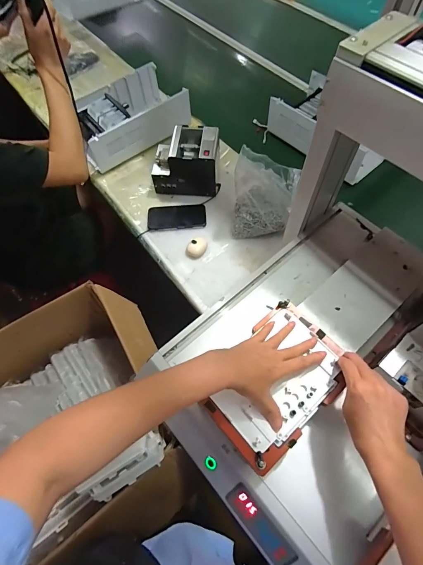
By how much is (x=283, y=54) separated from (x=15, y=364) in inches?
99.64

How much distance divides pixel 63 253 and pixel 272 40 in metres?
2.093

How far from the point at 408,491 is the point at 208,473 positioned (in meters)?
0.282

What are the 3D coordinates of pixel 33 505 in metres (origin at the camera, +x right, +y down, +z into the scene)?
(-0.152, 0.190, 0.269)

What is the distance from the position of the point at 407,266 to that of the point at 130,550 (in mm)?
637

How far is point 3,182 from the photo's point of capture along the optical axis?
797 mm

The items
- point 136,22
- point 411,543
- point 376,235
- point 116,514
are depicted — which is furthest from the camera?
point 136,22

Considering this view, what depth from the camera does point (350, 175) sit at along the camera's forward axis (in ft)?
2.985

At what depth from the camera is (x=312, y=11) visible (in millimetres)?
1510

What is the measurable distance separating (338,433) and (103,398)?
0.377 metres

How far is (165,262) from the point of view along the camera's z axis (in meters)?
0.842

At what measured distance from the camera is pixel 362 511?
17.96 inches

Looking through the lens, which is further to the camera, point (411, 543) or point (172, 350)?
point (172, 350)

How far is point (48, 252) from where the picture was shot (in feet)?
3.671

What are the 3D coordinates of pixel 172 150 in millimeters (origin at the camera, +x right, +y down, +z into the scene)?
(-103, -348, 830)

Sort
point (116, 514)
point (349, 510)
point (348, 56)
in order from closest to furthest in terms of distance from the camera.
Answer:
point (348, 56) → point (349, 510) → point (116, 514)

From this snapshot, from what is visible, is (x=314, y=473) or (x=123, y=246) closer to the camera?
(x=314, y=473)

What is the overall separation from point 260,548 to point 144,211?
842 mm

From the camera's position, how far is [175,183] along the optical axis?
0.899 meters

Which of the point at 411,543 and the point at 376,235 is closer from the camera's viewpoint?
the point at 411,543

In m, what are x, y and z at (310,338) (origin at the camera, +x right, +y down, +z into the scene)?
(0.159, 0.089, 0.507)

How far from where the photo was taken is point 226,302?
0.610 m

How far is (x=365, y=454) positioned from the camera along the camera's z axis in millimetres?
374
